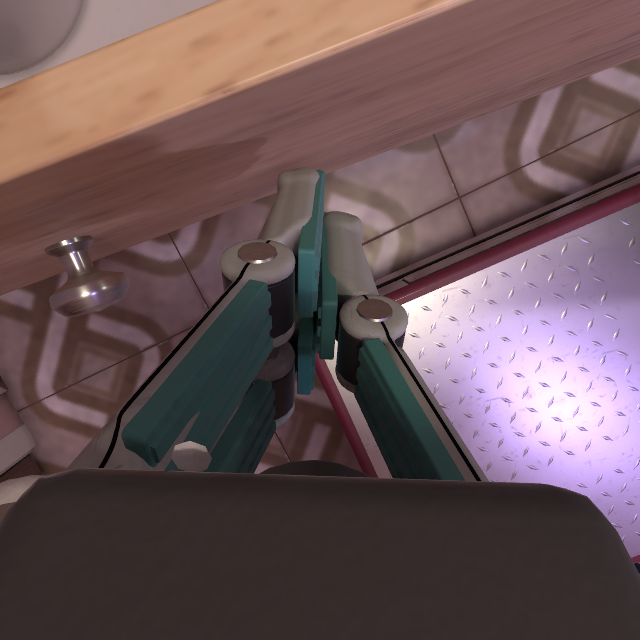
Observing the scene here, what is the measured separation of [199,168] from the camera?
0.15 metres

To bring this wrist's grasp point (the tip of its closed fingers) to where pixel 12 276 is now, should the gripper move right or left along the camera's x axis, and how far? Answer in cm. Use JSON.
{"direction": "left", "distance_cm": 16.4}

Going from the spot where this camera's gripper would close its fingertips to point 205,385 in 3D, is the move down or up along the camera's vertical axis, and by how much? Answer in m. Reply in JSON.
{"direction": "down", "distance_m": 0.026}

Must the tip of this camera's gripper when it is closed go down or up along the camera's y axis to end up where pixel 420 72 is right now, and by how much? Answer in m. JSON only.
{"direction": "up", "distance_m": 0.057}

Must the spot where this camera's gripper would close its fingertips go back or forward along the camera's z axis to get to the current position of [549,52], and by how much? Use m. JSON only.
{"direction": "forward", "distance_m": 0.039}

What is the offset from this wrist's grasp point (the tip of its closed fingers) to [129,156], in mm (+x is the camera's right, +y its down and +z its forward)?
(-47, -24, -19)

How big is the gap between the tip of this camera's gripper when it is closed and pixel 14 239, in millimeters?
110

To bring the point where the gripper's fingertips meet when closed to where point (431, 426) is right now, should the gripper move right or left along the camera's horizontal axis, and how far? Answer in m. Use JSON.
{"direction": "right", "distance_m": 0.019}

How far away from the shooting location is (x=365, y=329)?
0.09m

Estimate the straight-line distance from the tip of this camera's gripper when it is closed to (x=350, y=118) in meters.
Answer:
0.06

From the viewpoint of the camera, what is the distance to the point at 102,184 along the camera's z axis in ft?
0.42

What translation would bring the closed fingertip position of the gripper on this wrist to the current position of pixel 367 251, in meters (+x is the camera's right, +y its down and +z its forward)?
(0.088, -0.109, 0.697)

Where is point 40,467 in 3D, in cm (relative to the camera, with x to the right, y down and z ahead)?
(-56.4, 29.8, 90.8)

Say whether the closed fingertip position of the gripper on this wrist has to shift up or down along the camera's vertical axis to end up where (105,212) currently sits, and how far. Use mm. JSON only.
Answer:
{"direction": "up", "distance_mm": 23}

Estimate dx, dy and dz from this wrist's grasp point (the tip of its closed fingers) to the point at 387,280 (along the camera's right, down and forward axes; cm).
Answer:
(11.1, -4.8, 60.8)

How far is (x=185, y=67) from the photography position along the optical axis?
0.10 metres

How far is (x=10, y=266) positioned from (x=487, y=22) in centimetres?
21.4

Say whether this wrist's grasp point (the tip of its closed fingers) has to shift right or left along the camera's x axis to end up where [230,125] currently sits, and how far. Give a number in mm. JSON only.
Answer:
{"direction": "left", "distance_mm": 23}

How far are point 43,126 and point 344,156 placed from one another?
0.563ft

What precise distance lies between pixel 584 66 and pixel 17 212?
0.886ft
